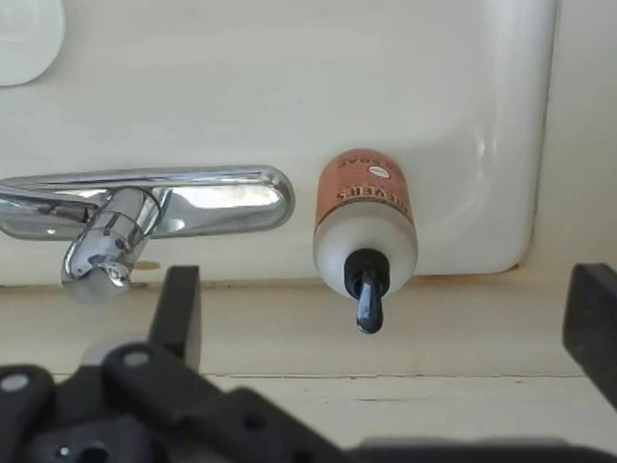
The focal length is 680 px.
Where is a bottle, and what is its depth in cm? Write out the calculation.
Position in the image: (366, 238)
Edges: (313, 241), (416, 241)
Size in pixels = 416 - 313 = 103 px
Actual size: about 6.2 cm
Depth = focal length * actual size / size in pixels = 680 * 6.2 / 103 = 40.9 cm
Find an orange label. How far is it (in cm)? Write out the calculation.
Position in the image: (361, 176)
Edges: (319, 187), (407, 185)
Size in pixels = sqrt((407 - 319)^2 + (187 - 185)^2) = 88 px
Actual size: about 6.0 cm
Depth = focal length * actual size / size in pixels = 680 * 6.0 / 88 = 46.4 cm
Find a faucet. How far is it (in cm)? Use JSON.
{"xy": [114, 208], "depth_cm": 50.4}
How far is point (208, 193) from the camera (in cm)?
53.7
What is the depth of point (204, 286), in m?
0.590
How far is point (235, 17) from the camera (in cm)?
67.6
